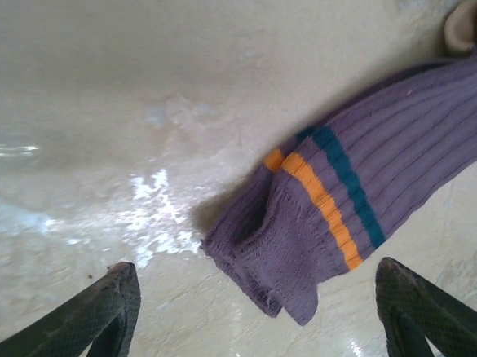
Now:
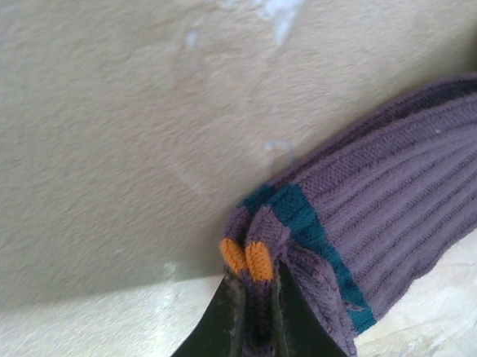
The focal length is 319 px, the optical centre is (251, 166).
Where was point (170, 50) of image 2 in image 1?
[411, 36]
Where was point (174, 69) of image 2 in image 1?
[411, 43]
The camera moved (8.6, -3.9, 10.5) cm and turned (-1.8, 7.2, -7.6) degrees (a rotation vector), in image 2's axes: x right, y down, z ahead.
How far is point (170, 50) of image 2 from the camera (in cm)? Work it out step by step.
In image 1: (411, 36)
Lens distortion: small
With the camera's turn undone = (411, 36) rotated by (1.8, -7.2, 7.6) degrees = (381, 51)
Parallax in x = 381 − 170 = 211 px
Pixels from centre = 381 − 251 = 130 px
Depth = (focal length × move right − pixels from centre × move ahead) / parallax = (319 × 8.6 − 130 × 10.5) / 211 = (2743.4 − 1365) / 211 = 1378.4 / 211 = 6.5 cm
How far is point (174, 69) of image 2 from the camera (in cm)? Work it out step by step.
In image 1: (411, 43)
Lens distortion: small
With the camera's turn undone = (411, 43) rotated by (1.8, -7.2, 7.6) degrees = (380, 57)
Parallax in x = 380 − 174 = 206 px
Pixels from centre = 380 − 251 = 129 px
Depth = (focal length × move right − pixels from centre × move ahead) / parallax = (319 × 8.6 − 129 × 10.5) / 206 = (2743.4 − 1354.5) / 206 = 1388.9 / 206 = 6.7 cm
